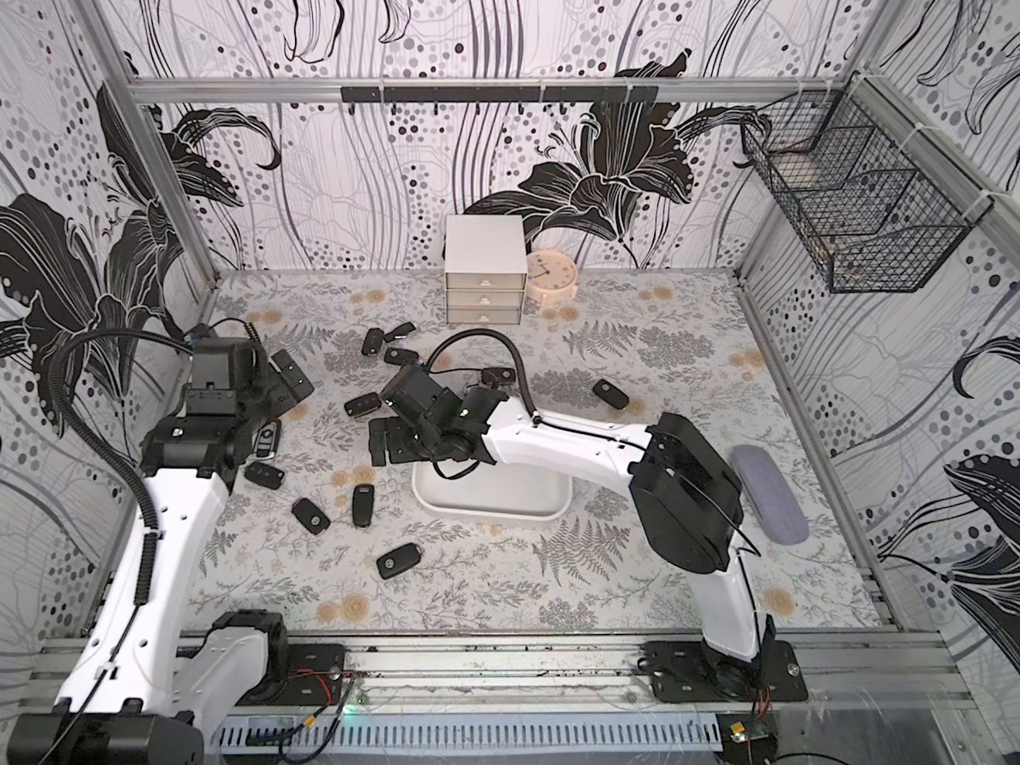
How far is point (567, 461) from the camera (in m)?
0.568
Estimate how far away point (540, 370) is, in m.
1.069
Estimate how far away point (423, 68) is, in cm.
92.9
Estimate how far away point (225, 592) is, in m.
0.827
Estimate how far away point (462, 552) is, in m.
0.859
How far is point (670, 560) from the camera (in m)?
0.539
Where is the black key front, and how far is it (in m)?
(394, 562), 0.832 m
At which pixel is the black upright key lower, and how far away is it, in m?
(363, 494), 0.903 m
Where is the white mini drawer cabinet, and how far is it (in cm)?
(486, 254), 106.9 cm
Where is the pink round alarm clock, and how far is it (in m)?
(550, 273), 1.196 m
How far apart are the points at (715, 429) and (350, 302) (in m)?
0.737
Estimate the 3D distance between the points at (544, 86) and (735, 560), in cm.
72.6
